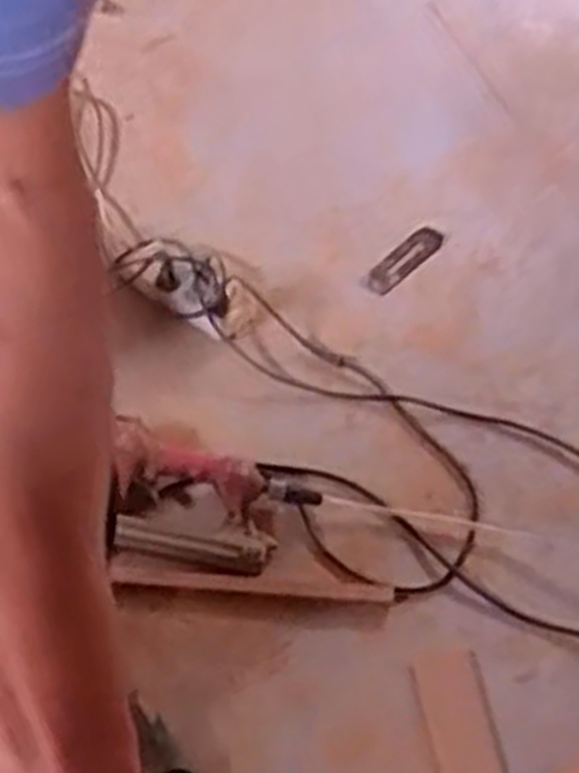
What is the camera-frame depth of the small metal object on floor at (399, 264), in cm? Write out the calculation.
Edges: (369, 290), (438, 230)
Physical size across the line of sight ~ 13.6 cm
Size in pixels = sqrt((438 - 369)**2 + (290 - 230)**2) = 91 px
Focal length ~ 1060 px
Depth = focal length * physical size / size in pixels = 1060 * 13.6 / 91 = 158.4 cm
